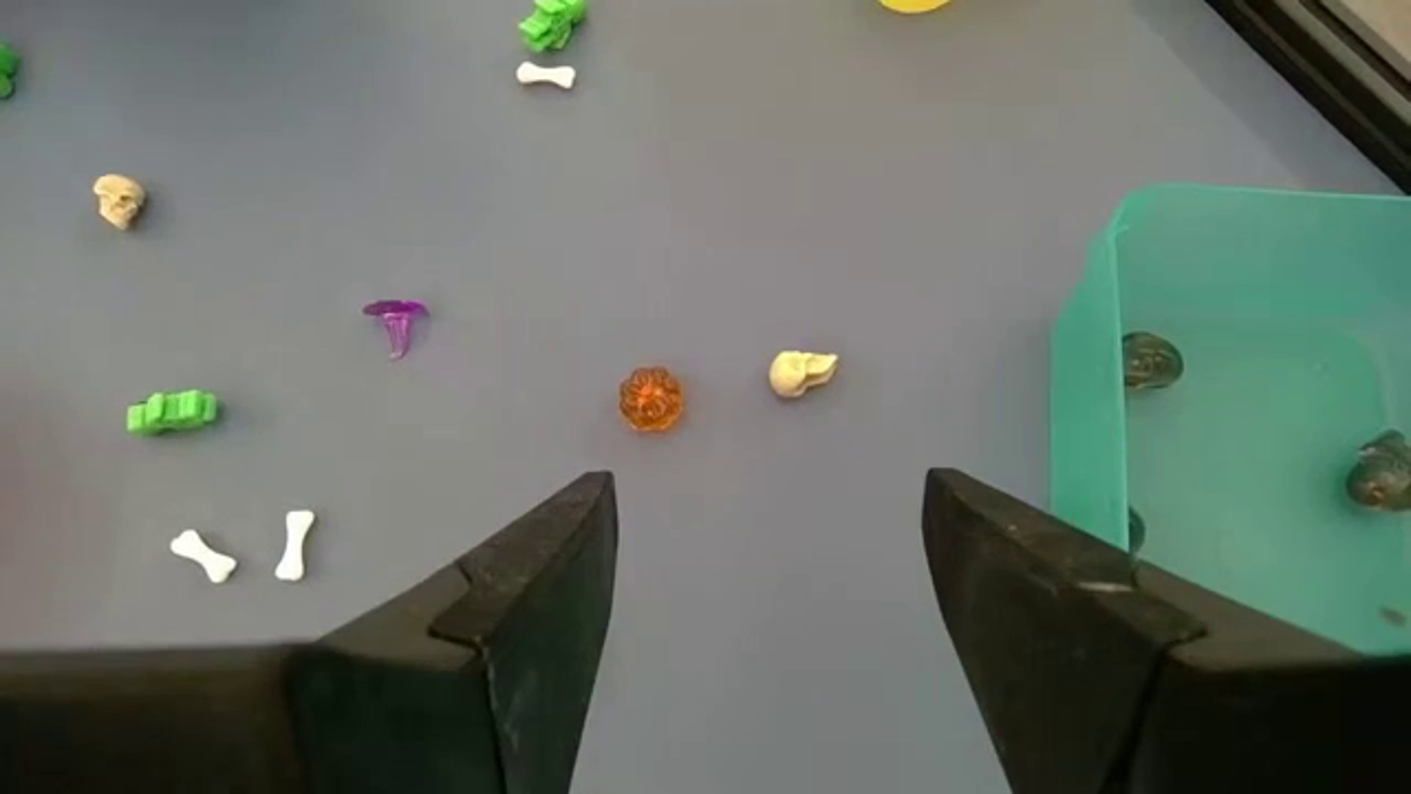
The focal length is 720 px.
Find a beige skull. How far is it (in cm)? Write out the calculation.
Pixel: (803, 373)
Endpoints: (768, 374), (832, 374)
Size in pixels = 832 - 768 = 64 px
Real size: about 2.3 cm
Distance from the camera = focal length * real size / size in pixels = 720 * 2.3 / 64 = 25.9 cm
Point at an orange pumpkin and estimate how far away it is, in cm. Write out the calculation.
Pixel: (651, 398)
Endpoints: (652, 367), (652, 431)
Size in pixels = 431 - 367 = 64 px
Real size: about 2.3 cm
Distance from the camera = focal length * real size / size in pixels = 720 * 2.3 / 64 = 25.9 cm
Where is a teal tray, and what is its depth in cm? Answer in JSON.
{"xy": [1235, 331], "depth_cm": 25.3}
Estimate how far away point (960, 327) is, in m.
0.27
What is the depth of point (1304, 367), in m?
0.25
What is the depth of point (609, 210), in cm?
29.3
